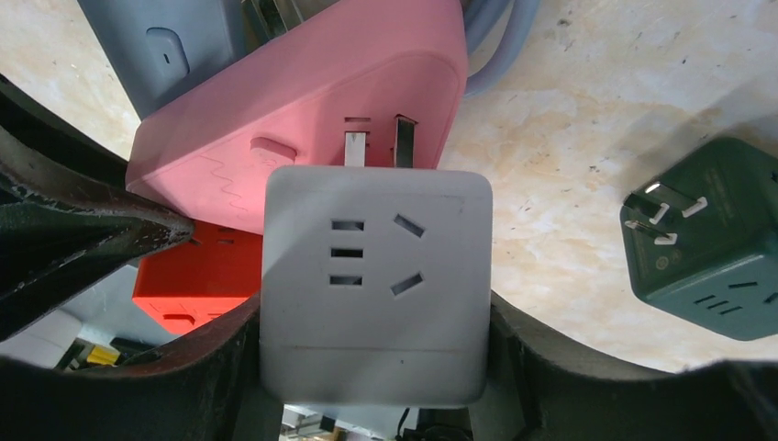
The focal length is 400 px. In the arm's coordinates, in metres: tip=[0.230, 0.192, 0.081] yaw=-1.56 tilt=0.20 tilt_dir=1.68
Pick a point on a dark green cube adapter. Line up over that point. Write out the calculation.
Dark green cube adapter: at (701, 215)
Going straight down, the gripper lands at: (411, 145)
Gap right in the picture: about 0.117 m
Gap up in the picture: about 0.015 m (measured parallel to the ground, though from here the point appears below the landing spot)
Picture right, in the arm's axes = (cos(yaw), sin(yaw)) = (cos(-1.56), sin(-1.56)) = (0.011, -1.000)
Picture up, in the arm's axes = (-sin(yaw), cos(yaw)) = (1.000, 0.011)
Move = gap right * picture right + gap up * picture up = 0.117 * (0.011, -1.000) + 0.015 * (1.000, 0.011) = (0.016, -0.117) m
Goal = tip + move = (0.230, 0.192) + (0.016, -0.117) = (0.246, 0.075) m
Length of the move = sqrt(0.016^2 + (-0.117)^2) = 0.118 m
Lined up before moving (within 0.02 m)? 0.118 >= 0.02, so no
